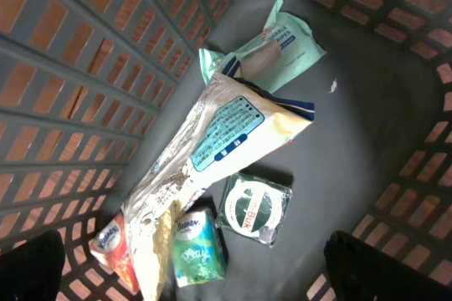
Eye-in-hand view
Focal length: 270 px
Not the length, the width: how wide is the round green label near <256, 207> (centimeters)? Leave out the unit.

6.4

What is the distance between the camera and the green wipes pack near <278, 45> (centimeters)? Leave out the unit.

27.8

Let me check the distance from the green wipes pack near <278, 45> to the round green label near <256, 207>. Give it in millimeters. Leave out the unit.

167

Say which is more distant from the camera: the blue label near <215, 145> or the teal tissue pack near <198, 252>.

teal tissue pack

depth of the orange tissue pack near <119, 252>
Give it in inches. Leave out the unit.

11.5

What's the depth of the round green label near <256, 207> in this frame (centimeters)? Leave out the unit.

27.5

